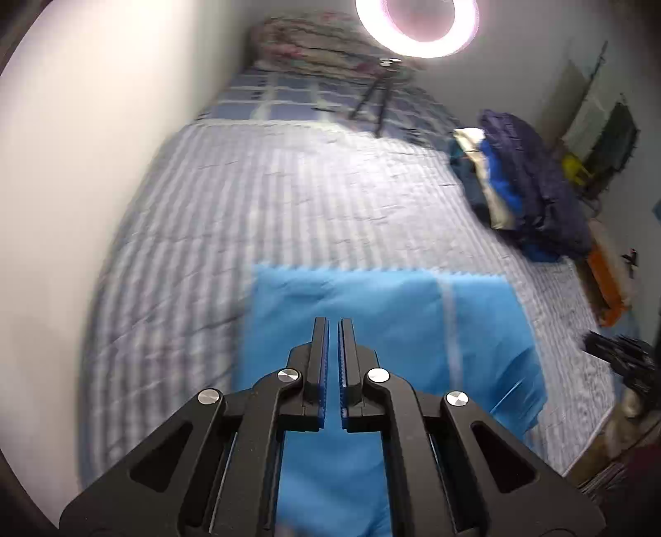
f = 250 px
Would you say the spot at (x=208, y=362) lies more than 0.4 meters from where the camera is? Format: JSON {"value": false}
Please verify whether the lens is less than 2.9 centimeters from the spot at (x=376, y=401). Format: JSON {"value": false}
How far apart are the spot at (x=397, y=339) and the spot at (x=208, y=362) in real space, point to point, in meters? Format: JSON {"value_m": 0.171}
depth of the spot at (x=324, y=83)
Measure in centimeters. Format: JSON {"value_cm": 83.4}
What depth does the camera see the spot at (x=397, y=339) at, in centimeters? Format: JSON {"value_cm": 21.0}
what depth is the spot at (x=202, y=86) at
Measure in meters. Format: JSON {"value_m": 0.484}
